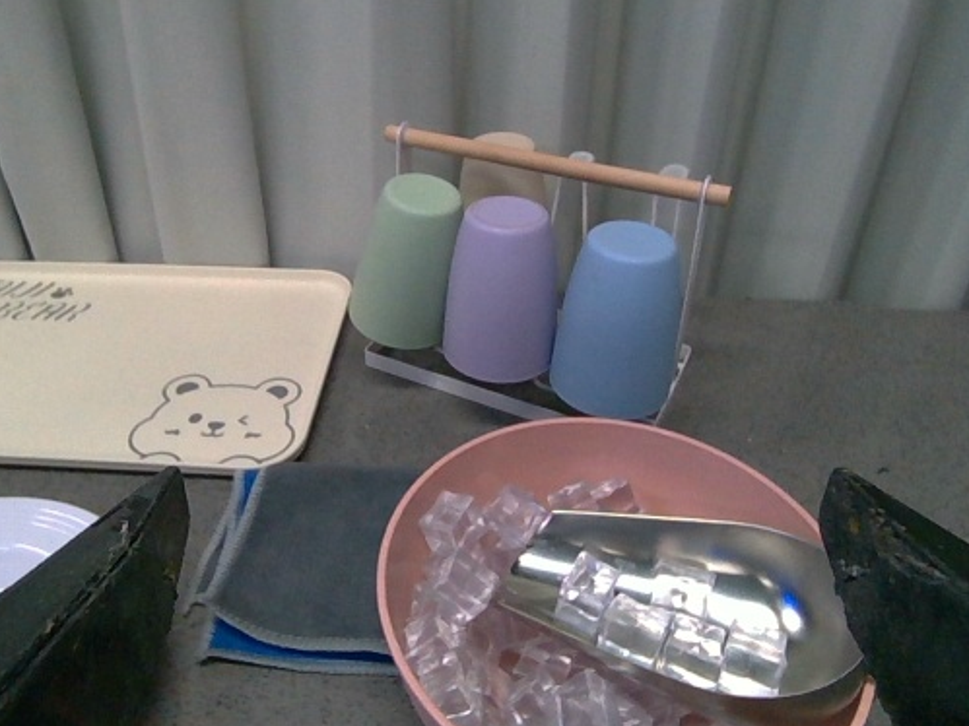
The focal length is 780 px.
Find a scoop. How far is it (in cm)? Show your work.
Pixel: (768, 579)
Edges: (660, 690), (724, 523)
Size in the image = √((724 - 660)² + (690 - 523)²) = 179 px
True size ≈ 7.6 cm
Distance = focal length × true size / size in the image = 780 × 7.6 / 179 = 33.1 cm
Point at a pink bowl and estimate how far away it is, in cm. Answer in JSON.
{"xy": [678, 476], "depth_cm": 39.4}
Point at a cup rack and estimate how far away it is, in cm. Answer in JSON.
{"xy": [422, 365], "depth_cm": 60.4}
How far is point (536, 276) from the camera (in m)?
0.481
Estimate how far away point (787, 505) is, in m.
0.350
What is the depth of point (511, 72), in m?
0.642
